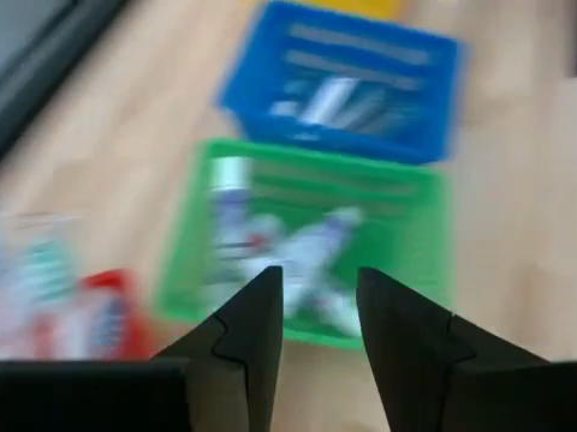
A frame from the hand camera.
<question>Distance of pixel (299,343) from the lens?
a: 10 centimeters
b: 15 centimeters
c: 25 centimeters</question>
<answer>c</answer>
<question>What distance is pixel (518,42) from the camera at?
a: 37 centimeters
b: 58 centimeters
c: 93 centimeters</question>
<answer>a</answer>
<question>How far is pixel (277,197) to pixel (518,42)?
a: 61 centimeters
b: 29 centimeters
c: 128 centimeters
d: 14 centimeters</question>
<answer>b</answer>
